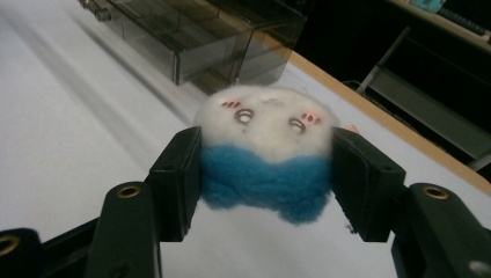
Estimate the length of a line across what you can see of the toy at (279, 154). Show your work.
True size ~ 4.5 cm
Endpoints: (202, 149), (329, 158)
Size in pixels = sqrt((329 - 202)**2 + (158 - 149)**2) = 127 px
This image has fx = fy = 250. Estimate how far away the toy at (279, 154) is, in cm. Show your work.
Distance from the camera = focal length * true size / size in pixels = 250 * 4.5 / 127 = 8.9 cm
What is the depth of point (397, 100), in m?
1.531
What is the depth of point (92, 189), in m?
0.200
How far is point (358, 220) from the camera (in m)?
0.076
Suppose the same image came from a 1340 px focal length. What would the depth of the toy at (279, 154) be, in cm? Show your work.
Distance from the camera = focal length * true size / size in pixels = 1340 * 4.5 / 127 = 47.5 cm
